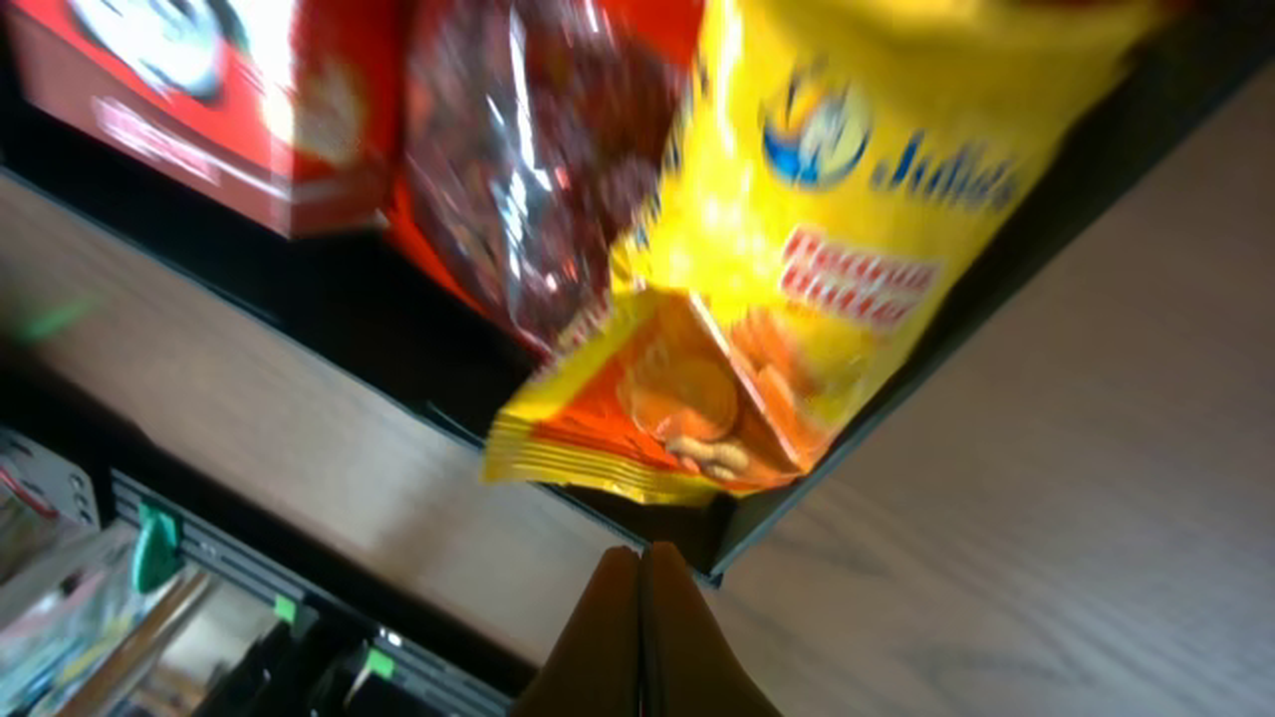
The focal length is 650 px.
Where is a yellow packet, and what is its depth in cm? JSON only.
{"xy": [883, 110], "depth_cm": 7.7}
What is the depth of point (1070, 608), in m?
0.225
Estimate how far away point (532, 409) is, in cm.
12.4
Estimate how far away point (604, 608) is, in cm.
7.4
